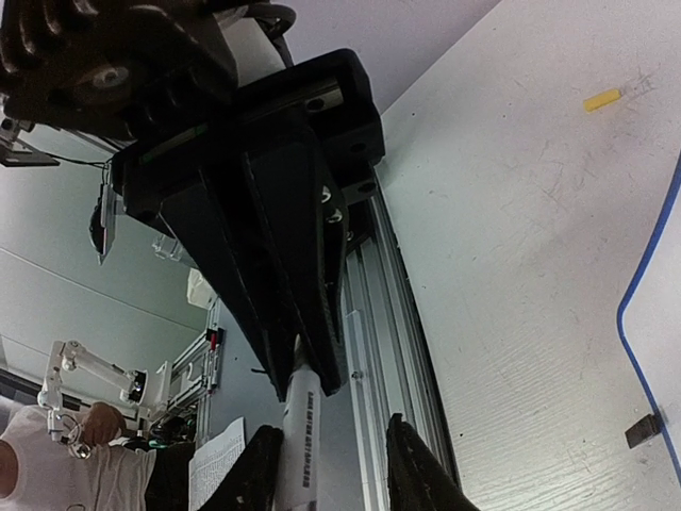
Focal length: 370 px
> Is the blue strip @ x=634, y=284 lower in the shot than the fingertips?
no
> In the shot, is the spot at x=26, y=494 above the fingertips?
no
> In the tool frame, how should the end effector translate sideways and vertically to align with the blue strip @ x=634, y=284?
21.9 cm to the right, 2.2 cm down
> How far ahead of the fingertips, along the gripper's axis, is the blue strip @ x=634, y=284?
about 11.3 cm
